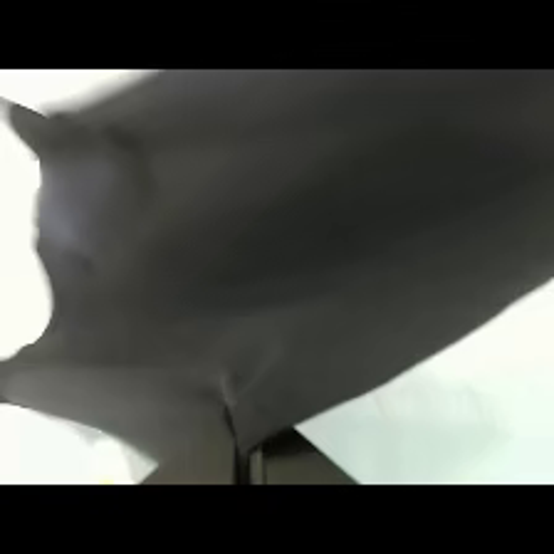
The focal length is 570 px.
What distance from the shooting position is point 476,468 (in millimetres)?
348

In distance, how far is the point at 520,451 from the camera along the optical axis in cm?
32.6

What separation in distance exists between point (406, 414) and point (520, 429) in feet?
0.234

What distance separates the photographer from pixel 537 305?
0.309 metres

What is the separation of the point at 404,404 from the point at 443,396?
0.029 m

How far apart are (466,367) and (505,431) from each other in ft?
0.139

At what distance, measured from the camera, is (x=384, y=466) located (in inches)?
15.45

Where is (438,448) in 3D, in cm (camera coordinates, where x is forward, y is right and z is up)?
(36.5, 12.7, -9.1)

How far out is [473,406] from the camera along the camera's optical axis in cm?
34.5

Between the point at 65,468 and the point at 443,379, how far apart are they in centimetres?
56.7

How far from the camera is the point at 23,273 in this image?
0.775 meters

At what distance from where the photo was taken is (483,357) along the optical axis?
13.22 inches

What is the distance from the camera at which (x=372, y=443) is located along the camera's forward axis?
39.8 centimetres

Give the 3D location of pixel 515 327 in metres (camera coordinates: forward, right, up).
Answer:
(0.319, 0.154, -0.011)

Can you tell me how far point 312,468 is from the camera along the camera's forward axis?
138 mm

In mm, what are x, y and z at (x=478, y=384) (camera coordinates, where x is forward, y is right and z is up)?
(340, 143, -46)
